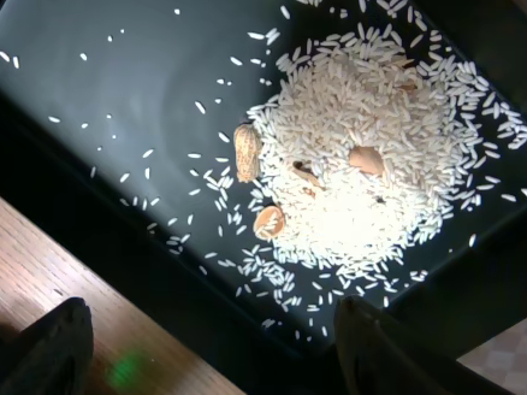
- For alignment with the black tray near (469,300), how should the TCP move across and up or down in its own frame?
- 4.8 in to the right; 2.3 in down
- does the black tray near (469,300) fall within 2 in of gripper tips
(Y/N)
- N
